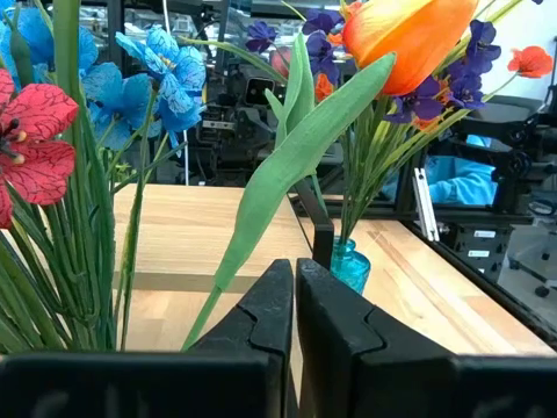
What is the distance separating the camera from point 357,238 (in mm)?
701

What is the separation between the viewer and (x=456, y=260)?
25.29 inches

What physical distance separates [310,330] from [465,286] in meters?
0.55

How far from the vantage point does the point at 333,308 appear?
0.07 metres

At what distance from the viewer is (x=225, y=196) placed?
362 mm

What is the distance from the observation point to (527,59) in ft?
1.07

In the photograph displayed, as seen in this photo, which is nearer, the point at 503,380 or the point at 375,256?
the point at 503,380

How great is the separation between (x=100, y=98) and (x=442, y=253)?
647mm

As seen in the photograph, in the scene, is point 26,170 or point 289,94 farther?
point 289,94

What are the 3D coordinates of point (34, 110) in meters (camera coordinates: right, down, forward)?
(-0.057, -0.023, 0.082)

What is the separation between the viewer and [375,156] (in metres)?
0.35

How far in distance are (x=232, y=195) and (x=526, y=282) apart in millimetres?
2833

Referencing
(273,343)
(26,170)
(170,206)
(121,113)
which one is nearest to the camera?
(273,343)

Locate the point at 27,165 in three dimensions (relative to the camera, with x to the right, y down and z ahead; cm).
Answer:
(-5.9, -1.0, 8.4)

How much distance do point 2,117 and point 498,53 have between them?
0.986 ft

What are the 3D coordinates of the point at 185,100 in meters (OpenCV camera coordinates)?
(-0.036, -0.042, 0.142)

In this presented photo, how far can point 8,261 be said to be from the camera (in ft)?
0.29

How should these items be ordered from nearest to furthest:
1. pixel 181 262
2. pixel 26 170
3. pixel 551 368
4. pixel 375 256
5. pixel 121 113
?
1. pixel 551 368
2. pixel 26 170
3. pixel 121 113
4. pixel 181 262
5. pixel 375 256

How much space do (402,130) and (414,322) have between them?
24.5 centimetres

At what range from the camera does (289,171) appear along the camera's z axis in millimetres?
145

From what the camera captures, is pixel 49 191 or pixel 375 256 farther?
pixel 375 256

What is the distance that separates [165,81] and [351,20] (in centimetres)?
7.3

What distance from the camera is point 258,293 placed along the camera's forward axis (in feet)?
0.27
